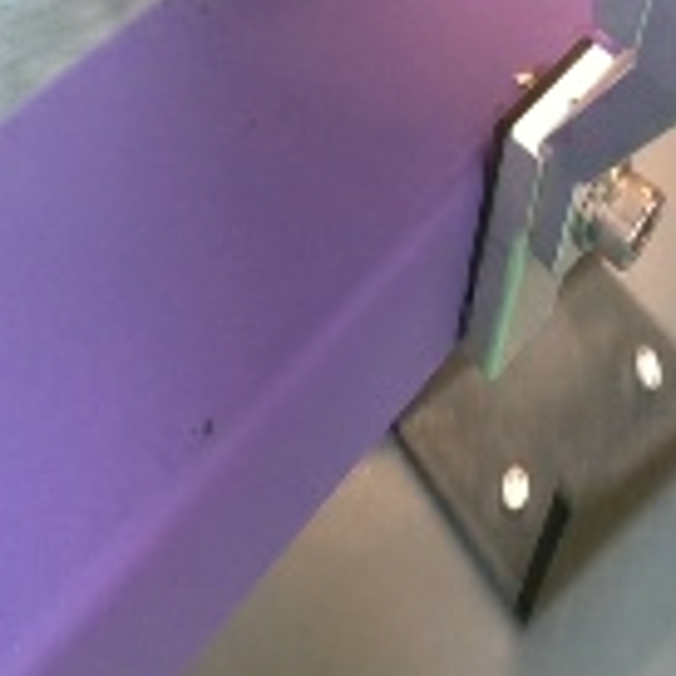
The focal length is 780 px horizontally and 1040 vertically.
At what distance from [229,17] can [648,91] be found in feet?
0.235

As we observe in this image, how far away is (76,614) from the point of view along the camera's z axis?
91 mm

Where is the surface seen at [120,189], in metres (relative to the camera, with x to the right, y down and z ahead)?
(-0.034, -0.017, 0.119)

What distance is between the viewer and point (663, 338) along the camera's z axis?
1.118ft

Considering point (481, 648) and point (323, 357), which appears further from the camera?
point (481, 648)

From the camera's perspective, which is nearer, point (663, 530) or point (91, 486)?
point (91, 486)

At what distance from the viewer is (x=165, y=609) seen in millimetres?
104

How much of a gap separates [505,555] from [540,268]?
0.178 m

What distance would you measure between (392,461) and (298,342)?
21.8 cm

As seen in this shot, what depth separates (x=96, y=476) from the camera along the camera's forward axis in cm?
9.8

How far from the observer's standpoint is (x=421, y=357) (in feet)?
0.448

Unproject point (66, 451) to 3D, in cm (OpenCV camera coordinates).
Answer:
(-3.5, 1.1, 9.9)

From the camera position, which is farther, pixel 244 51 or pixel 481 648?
pixel 481 648

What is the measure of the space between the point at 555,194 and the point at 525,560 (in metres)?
0.197

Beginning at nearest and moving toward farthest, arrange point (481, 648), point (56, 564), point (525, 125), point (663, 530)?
point (56, 564)
point (525, 125)
point (481, 648)
point (663, 530)

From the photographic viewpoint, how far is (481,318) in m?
0.139

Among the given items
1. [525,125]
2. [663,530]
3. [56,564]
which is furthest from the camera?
[663,530]

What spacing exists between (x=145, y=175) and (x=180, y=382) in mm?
30

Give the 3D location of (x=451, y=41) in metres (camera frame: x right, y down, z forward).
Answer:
(0.020, -0.039, 0.135)

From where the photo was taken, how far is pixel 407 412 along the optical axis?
32.2cm

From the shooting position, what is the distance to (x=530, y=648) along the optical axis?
0.933ft

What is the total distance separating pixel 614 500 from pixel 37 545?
0.214 meters

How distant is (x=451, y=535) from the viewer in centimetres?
30.5
